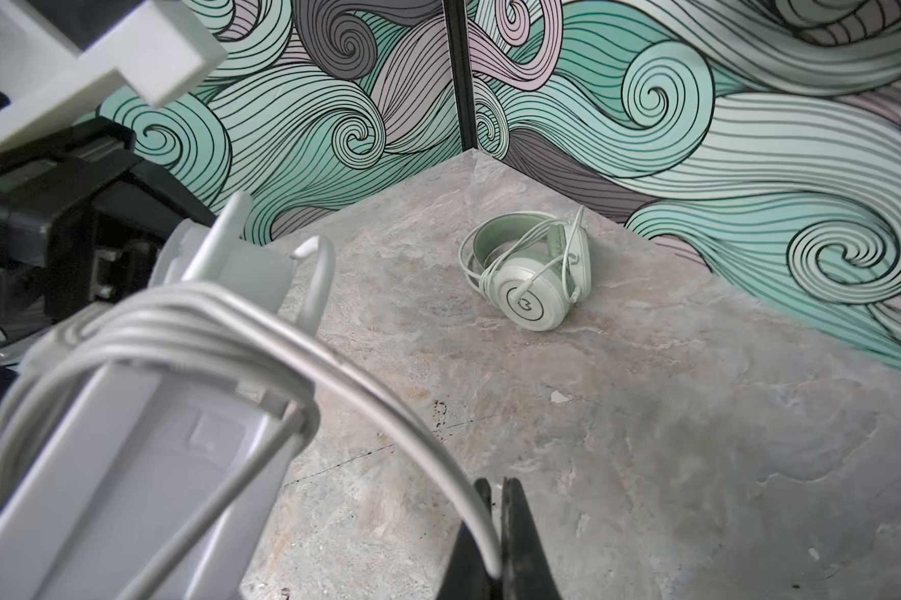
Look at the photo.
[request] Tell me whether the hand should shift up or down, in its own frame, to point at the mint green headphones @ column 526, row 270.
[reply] In gripper coordinates, the vertical direction toward the mint green headphones @ column 526, row 270 is down.
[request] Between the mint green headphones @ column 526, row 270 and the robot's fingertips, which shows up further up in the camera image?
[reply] In the camera image, the mint green headphones @ column 526, row 270 appears further up.
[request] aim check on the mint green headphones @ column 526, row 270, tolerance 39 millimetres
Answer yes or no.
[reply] no
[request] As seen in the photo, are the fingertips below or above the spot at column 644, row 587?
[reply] In the photo, the fingertips are above the spot at column 644, row 587.
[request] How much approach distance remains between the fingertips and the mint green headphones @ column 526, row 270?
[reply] To be level with the mint green headphones @ column 526, row 270, the gripper must still advance 31.3 centimetres.
